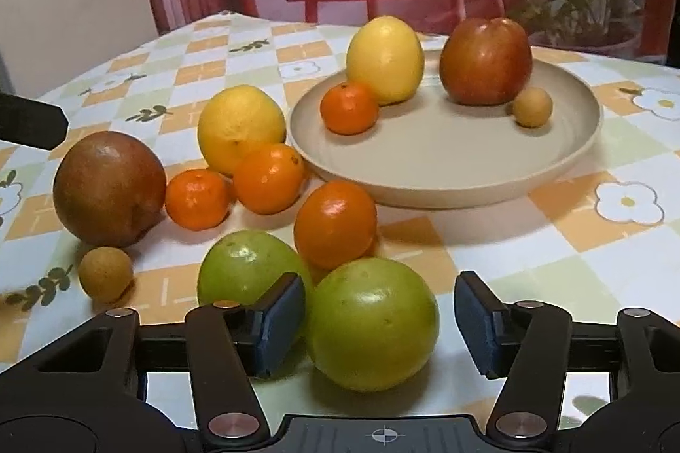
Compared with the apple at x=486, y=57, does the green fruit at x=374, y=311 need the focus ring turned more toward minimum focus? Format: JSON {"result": "yes"}
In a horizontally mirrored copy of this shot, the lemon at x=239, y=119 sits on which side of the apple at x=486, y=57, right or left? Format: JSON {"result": "right"}
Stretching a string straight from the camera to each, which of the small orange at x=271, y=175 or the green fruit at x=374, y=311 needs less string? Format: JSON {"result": "the green fruit"}
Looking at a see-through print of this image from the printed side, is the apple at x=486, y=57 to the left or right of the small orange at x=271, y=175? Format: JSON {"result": "right"}
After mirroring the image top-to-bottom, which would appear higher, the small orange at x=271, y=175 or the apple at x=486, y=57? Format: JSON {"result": "the small orange"}
